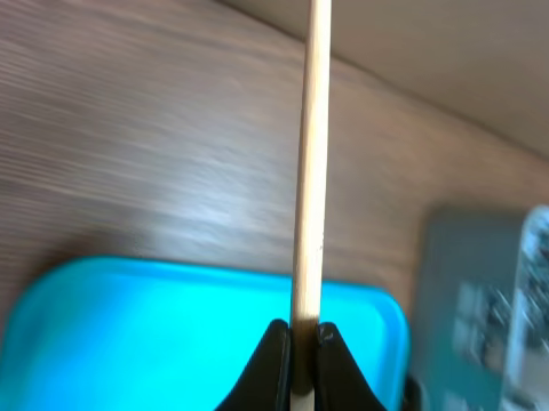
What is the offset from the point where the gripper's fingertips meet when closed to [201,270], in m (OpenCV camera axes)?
(-0.057, 0.011, 0.170)

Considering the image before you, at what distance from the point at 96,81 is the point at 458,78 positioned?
11.08 inches

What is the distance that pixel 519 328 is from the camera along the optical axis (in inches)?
10.51

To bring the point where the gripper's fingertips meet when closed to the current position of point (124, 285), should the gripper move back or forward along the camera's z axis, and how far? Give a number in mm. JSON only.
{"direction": "forward", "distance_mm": 163}

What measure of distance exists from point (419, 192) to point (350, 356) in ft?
1.04

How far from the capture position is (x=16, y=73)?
237 millimetres

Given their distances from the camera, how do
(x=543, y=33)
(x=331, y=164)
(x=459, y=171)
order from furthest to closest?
(x=459, y=171), (x=331, y=164), (x=543, y=33)

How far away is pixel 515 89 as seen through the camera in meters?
0.30

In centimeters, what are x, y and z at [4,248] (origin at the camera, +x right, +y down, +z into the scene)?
(-16.2, 2.6, 23.5)

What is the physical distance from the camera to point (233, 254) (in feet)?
0.95

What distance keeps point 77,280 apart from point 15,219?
0.05 meters

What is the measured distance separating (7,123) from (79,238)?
0.262ft

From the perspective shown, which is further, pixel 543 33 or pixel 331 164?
pixel 331 164

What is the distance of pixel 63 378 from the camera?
0.24m

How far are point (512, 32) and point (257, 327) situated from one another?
0.28 metres

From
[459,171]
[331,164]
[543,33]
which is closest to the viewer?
[543,33]

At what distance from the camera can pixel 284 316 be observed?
0.30 meters

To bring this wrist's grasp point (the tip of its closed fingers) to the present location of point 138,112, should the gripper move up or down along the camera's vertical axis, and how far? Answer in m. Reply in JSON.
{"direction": "up", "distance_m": 0.098}

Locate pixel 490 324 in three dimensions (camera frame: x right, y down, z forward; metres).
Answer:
(0.174, 0.096, 0.285)

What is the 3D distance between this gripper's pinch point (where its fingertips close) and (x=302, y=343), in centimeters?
0.8

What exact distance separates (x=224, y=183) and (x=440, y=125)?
0.23m

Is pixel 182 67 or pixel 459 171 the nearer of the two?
pixel 182 67

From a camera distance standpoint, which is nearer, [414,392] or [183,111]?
[183,111]

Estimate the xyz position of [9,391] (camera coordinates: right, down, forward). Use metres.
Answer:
(-0.154, 0.109, 0.227)

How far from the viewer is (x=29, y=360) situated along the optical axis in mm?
236

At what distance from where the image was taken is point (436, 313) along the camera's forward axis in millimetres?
333

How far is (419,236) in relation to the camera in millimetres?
360
